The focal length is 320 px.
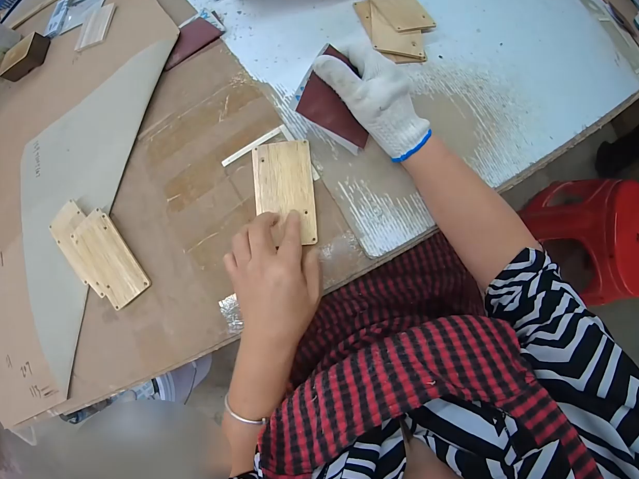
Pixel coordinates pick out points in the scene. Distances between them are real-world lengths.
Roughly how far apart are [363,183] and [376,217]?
4.0cm

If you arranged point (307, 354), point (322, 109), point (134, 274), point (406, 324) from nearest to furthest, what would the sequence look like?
point (322, 109) → point (134, 274) → point (406, 324) → point (307, 354)

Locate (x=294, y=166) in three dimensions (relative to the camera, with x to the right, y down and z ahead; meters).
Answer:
(-0.026, -0.081, 0.351)

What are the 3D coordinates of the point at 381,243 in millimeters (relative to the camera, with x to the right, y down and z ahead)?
(67, 3, 345)

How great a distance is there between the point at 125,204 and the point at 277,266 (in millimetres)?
245

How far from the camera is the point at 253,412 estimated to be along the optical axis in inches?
10.91

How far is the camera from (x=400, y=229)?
346 millimetres

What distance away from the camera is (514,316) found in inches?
10.17

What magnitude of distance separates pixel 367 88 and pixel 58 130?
0.489 metres

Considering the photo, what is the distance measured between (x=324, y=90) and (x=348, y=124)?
0.147 ft

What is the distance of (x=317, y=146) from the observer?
35.7 centimetres

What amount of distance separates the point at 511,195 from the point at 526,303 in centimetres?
108.3

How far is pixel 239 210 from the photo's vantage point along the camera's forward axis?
14.23 inches

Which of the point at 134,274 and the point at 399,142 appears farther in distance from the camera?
the point at 134,274

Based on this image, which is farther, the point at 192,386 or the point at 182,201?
the point at 192,386

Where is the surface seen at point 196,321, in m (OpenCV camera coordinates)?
(-0.147, 0.098, 0.355)

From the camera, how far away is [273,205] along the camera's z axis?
1.146 feet

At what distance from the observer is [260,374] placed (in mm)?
280

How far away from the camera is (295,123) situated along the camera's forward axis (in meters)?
0.359

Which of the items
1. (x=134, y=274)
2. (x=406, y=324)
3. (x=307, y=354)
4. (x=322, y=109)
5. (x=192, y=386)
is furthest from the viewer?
(x=192, y=386)

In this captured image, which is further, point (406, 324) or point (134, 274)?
point (406, 324)

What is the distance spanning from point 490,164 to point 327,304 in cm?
32.1

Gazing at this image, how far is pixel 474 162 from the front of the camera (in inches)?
13.65
